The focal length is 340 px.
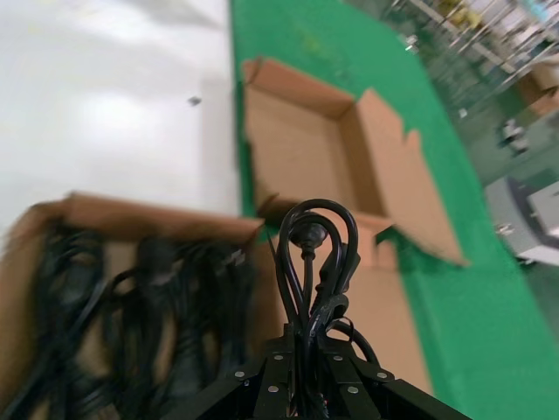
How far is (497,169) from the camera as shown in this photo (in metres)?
3.004

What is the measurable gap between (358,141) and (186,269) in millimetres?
362

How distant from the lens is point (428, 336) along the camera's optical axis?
0.464 metres

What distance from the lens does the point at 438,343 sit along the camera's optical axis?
1.535 ft

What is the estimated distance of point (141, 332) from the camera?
0.899ft

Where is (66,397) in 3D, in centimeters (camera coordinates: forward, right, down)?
(23.0, -14.6, 12.6)

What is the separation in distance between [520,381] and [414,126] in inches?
20.37

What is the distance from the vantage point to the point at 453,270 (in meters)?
0.568

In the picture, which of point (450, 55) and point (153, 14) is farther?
point (450, 55)

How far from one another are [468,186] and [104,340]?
74.1cm

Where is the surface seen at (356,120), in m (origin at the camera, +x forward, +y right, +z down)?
(0.569, 0.125, -0.152)

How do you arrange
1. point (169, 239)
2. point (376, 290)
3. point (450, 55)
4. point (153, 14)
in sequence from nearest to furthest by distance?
point (169, 239)
point (376, 290)
point (153, 14)
point (450, 55)

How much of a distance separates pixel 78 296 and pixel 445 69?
4233 mm

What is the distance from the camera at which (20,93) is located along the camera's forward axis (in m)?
0.356

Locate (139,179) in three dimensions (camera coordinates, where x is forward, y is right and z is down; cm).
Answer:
(37.3, -15.5, -3.5)

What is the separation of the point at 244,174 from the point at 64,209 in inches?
8.58

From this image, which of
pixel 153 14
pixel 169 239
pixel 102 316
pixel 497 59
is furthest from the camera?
pixel 497 59

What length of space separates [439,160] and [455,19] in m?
4.371

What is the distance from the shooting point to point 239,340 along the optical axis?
307mm

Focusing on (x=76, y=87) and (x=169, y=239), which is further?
(x=76, y=87)

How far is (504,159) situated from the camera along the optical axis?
10.427 ft

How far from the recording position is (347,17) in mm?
880

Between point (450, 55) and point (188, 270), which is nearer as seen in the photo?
point (188, 270)
